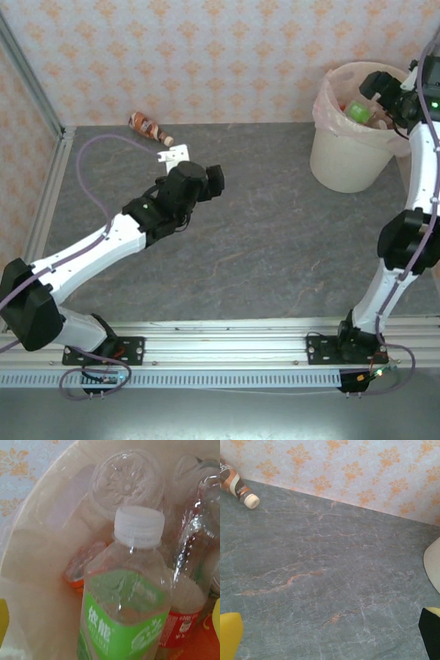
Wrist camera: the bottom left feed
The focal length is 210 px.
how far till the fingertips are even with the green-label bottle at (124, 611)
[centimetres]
Approx. 3.0 centimetres.
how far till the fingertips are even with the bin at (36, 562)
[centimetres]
Approx. 11.0 centimetres.
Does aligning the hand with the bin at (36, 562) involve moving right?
No
